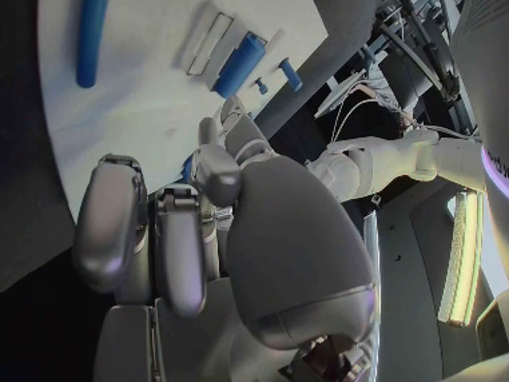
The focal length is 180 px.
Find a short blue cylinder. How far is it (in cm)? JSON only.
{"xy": [245, 58], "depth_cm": 15.5}
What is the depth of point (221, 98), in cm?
24.9
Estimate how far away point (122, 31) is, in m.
0.085
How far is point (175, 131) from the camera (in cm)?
23.7
